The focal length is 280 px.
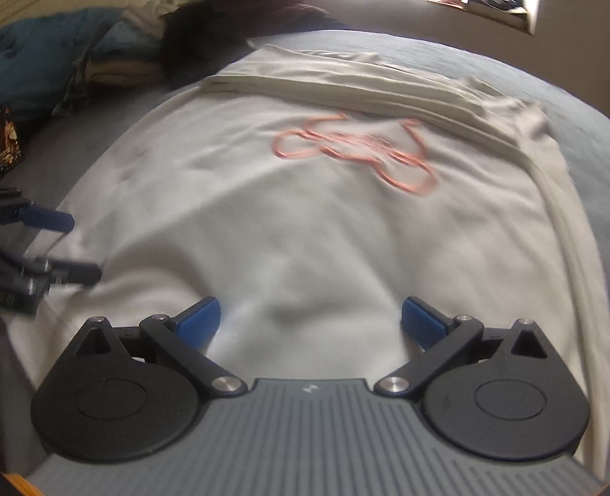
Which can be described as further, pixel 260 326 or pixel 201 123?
pixel 201 123

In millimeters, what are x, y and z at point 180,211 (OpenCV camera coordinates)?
(-92, -19, 184)

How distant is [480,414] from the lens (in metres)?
0.04

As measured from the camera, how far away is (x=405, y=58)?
1.519 feet

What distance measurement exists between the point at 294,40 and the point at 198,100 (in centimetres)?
43.1

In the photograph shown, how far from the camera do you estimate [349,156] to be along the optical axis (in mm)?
214

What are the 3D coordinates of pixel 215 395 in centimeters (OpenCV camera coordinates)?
(-2.1, 3.5, 5.4)

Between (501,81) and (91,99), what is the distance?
0.87 m

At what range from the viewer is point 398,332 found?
13.4 cm

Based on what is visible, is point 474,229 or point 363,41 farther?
point 363,41

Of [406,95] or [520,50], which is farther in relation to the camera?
[520,50]

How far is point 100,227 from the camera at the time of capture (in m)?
0.18

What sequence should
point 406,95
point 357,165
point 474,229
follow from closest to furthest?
point 474,229 → point 357,165 → point 406,95

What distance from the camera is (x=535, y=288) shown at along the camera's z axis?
0.463 ft

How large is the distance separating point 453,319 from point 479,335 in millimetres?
15

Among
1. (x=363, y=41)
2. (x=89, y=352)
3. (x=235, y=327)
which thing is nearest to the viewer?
(x=89, y=352)

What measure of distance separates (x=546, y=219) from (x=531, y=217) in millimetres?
19

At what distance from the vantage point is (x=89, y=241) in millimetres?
176

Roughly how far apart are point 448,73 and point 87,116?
0.68 metres

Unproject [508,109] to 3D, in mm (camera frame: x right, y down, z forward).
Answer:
(274, -179, 298)

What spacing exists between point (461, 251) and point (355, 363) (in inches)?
3.84

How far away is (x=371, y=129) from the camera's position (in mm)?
243

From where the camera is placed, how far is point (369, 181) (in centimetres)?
19.8
